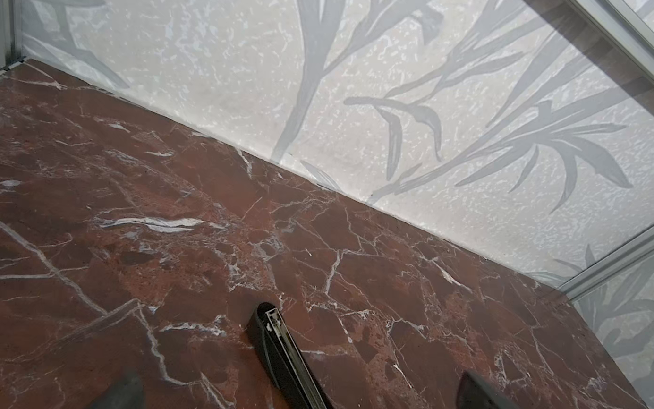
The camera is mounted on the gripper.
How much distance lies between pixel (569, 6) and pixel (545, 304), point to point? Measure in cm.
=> The distance is about 52.0 centimeters.
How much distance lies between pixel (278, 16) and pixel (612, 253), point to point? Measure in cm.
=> The distance is about 88.8 centimeters.
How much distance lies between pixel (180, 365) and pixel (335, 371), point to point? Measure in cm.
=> The distance is about 14.9 centimeters.
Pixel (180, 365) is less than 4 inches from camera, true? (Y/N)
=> N
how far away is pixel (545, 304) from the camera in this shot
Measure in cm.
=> Maybe 70.3 centimeters.
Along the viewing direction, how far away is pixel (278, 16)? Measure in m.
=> Looks like 0.428 meters.
